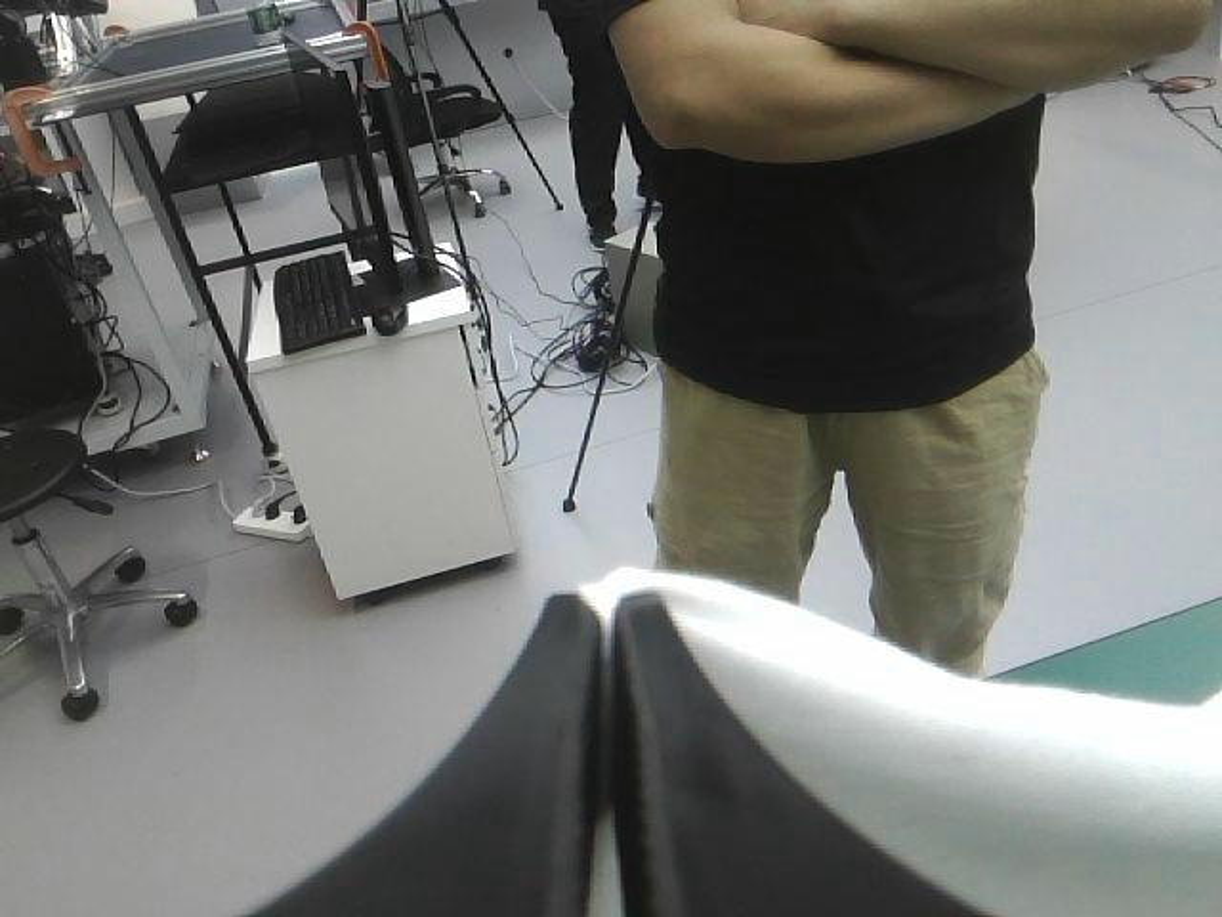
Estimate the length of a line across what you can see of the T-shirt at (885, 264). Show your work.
Physical size ≈ 33.8 cm
Opposite edges: (660, 295), (1034, 244)
Apparent size = √((1034 - 660)² + (295 - 244)²) = 377 px
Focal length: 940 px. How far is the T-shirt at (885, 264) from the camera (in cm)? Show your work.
Depth = focal length × physical size / apparent size = 940 × 33.8 / 377 = 84.3 cm
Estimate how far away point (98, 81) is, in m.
2.007
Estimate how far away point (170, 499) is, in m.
2.526
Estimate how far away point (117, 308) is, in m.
2.577
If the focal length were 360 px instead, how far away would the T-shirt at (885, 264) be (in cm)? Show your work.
Depth = focal length × physical size / apparent size = 360 × 33.8 / 377 = 32.3 cm
